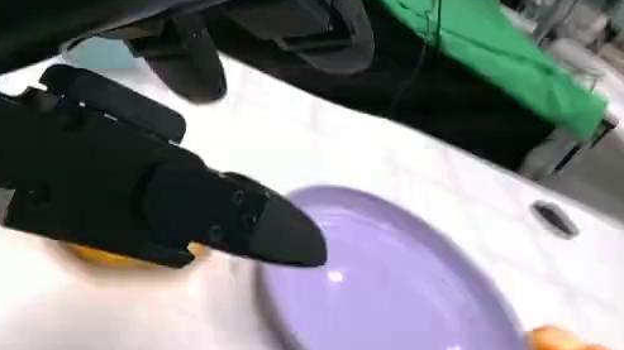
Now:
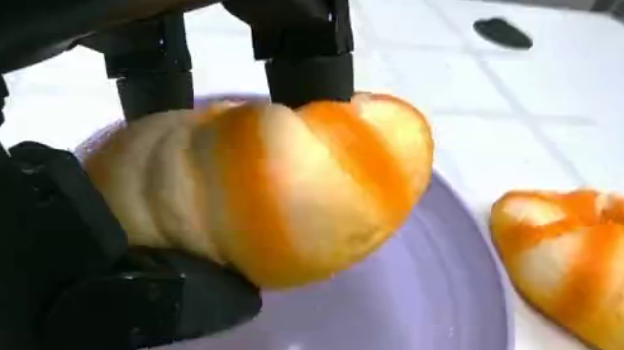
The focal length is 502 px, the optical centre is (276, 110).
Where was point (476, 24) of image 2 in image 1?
[535, 204]
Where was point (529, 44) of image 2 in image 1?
[576, 234]
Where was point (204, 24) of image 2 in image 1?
[342, 139]
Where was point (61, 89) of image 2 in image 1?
[256, 153]
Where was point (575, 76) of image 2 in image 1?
[607, 270]
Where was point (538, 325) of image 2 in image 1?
out of view
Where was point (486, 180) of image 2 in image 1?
[527, 316]
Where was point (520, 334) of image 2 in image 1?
out of view
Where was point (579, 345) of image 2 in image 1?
out of view
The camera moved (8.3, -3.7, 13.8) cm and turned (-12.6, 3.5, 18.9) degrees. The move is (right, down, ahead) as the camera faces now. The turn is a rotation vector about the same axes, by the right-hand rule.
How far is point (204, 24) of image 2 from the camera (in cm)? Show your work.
Match in image 1: (342, 139)
Lens distortion: small
Corrected for the turn = (342, 139) rotated by (12.6, -3.5, -18.9) degrees = (300, 12)
Disparity in x = 300 - 204 = 96 px
Pixels from centre = 300 - 276 = 24 px
Depth = (focal length * move right - pixels from centre * move ahead) / disparity = (502 * 8.3 - 24 * 13.8) / 96 = (4166.6 - 331.2) / 96 = 3835.4 / 96 = 40.0 cm
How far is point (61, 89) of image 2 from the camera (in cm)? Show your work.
Match in image 1: (256, 153)
Lens distortion: small
Corrected for the turn = (256, 153) rotated by (12.6, -3.5, -18.9) degrees = (222, 53)
Disparity in x = 222 - 61 = 161 px
Pixels from centre = 222 - 276 = -54 px
Depth = (focal length * move right - pixels from centre * move ahead) / disparity = (502 * 8.3 - (-54) * 13.8) / 161 = (4166.6 - (-745.2)) / 161 = 4911.8 / 161 = 30.5 cm
